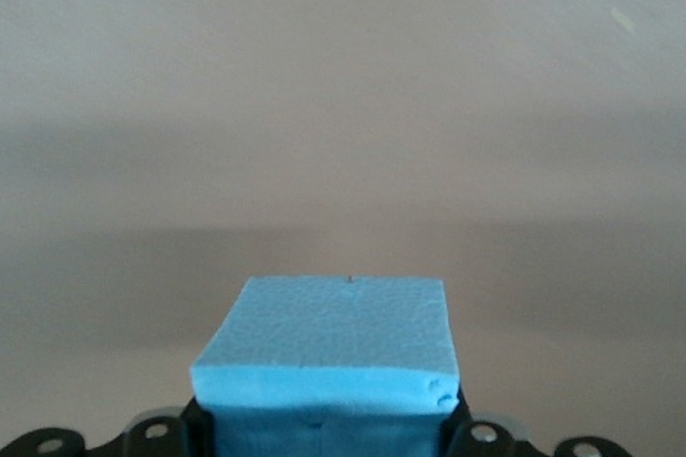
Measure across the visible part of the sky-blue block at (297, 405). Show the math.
Actual size ≈ 5.8 cm
Edge pixels: (201, 405), (456, 405)
Size in pixels = 456 − 201 = 255 px
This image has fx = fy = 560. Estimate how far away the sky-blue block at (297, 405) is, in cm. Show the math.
Distance = focal length × actual size ÷ size in pixels = 560 × 5.8 ÷ 255 = 12.7 cm
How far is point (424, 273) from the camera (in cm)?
30.9
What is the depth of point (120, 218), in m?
0.306
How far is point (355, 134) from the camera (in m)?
0.298
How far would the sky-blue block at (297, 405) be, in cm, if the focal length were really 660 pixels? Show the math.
Distance = focal length × actual size ÷ size in pixels = 660 × 5.8 ÷ 255 = 15.0 cm
